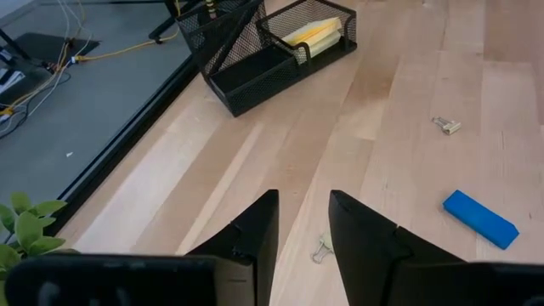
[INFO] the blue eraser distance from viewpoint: 215 millimetres
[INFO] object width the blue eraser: 21 millimetres
